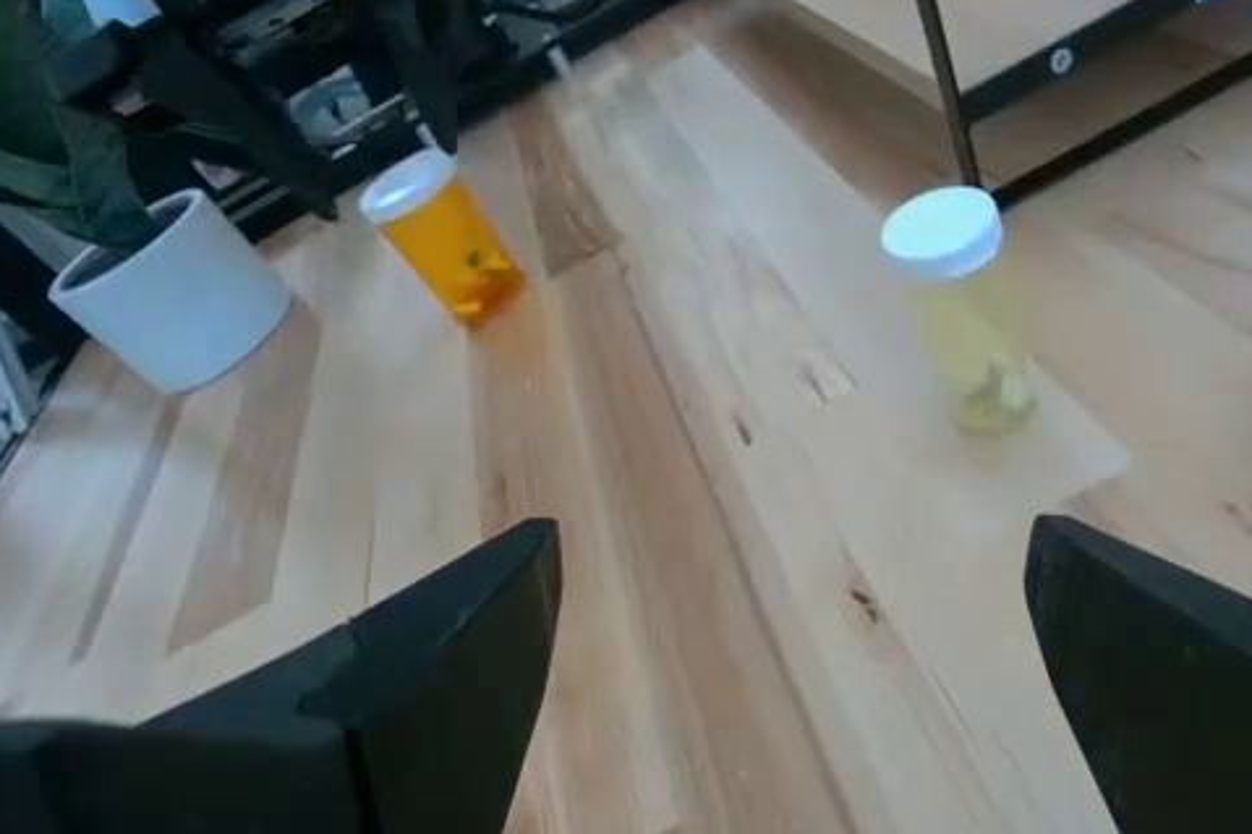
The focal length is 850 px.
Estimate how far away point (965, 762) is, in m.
0.170
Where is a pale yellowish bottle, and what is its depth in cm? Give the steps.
Position in the image: (944, 231)
Edge pixels: (919, 327), (1015, 295)
Size in pixels = √((1015 − 919)² + (327 − 295)²) = 101 px
Physical size ≈ 2.4 cm
Distance from the camera = focal length × physical size ÷ size in pixels = 850 × 2.4 ÷ 101 = 20.2 cm
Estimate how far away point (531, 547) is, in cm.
9.4
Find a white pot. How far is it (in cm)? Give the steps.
Position in the image: (181, 309)
Edge pixels: (112, 351), (240, 235)
Size in pixels = √((240 − 112)² + (351 − 235)²) = 173 px
Physical size ≈ 9.1 cm
Distance from the camera = focal length × physical size ÷ size in pixels = 850 × 9.1 ÷ 173 = 44.7 cm
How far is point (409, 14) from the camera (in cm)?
32.1
